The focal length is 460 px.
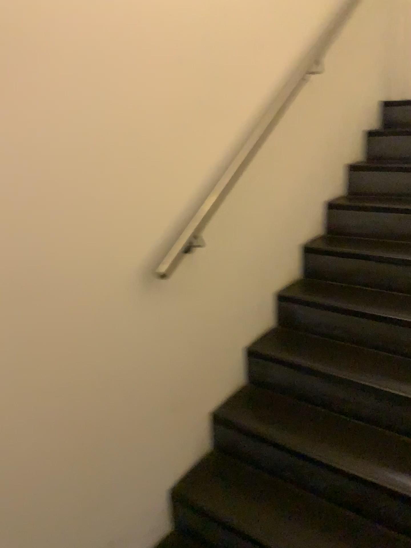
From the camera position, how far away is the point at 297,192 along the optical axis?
2193 mm

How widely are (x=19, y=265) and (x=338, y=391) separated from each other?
4.10ft

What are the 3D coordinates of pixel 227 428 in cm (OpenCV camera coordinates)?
(9, 63, 178)

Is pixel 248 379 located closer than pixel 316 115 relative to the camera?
Yes

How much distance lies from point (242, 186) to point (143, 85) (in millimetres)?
622

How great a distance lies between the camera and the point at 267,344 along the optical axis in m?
2.00

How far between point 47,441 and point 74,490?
22cm

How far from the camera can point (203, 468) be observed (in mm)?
1740

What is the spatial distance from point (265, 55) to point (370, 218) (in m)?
0.96

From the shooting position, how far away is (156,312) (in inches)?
58.5

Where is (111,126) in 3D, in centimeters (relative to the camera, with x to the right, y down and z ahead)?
(-25, -38, 122)

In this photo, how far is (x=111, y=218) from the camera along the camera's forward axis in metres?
1.27

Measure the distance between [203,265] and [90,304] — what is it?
521 mm

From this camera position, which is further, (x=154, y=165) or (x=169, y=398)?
(x=169, y=398)

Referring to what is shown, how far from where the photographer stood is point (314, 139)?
2.27m

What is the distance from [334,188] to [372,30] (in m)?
1.03

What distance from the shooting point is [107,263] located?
1.28 m

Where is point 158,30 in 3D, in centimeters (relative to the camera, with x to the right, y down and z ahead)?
(-13, -68, 130)

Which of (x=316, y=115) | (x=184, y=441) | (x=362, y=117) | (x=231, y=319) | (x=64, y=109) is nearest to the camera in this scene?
(x=64, y=109)

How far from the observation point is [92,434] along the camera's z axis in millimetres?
1328

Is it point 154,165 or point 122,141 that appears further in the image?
point 154,165

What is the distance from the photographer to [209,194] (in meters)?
1.53

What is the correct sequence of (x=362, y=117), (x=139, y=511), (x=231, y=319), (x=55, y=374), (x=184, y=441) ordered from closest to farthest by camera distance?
(x=55, y=374) → (x=139, y=511) → (x=184, y=441) → (x=231, y=319) → (x=362, y=117)
